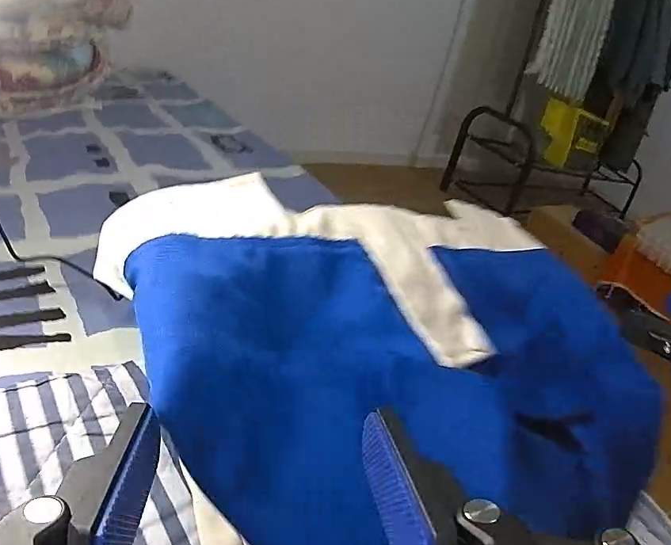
Input: Which of pixel (9, 466) and pixel (307, 435) is the camera farther from?
Output: pixel (9, 466)
Input: What depth does the camera see pixel (298, 55) at?
Output: 1546 mm
Input: I'm trying to figure out if pixel (229, 219) or pixel (255, 65) is closer to the camera. Which?
Output: pixel (229, 219)
Input: If I'm looking through this camera, how far away is pixel (456, 281)?
Output: 320 mm
Input: How far is pixel (229, 219) away from pixel (9, 466)?
Output: 190 mm
Input: What is the distance between the camera and pixel (509, 306)?
Output: 322 mm
